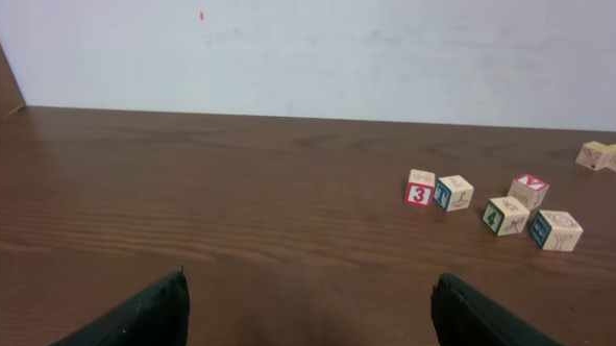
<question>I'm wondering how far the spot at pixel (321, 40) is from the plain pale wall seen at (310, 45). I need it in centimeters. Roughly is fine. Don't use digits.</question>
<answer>two centimetres</answer>
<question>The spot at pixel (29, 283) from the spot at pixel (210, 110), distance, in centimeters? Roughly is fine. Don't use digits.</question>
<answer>thirty-eight centimetres</answer>
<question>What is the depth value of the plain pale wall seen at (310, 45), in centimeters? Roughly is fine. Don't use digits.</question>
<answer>fifty-three centimetres</answer>
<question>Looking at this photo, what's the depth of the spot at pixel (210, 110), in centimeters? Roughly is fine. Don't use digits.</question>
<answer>sixty centimetres</answer>
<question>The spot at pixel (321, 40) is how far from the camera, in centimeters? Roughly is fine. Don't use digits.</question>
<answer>fifty-three centimetres</answer>
